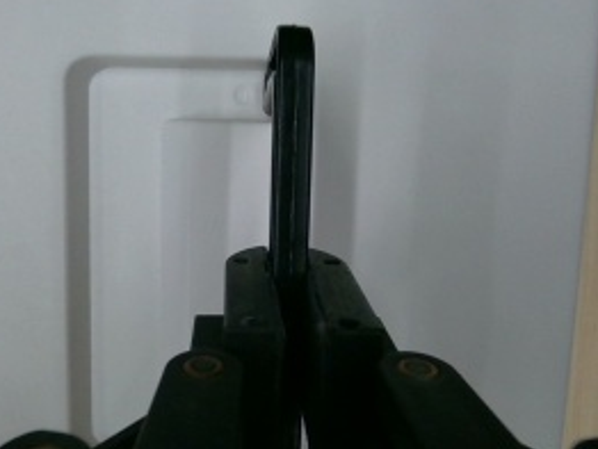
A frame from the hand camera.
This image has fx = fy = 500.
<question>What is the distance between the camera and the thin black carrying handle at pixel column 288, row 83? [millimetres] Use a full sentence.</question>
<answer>The distance from the camera to the thin black carrying handle at pixel column 288, row 83 is 89 millimetres.</answer>
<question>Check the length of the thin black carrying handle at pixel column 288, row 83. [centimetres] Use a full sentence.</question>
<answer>In the real world, the longest dimension of the thin black carrying handle at pixel column 288, row 83 is about 4.7 centimetres.</answer>
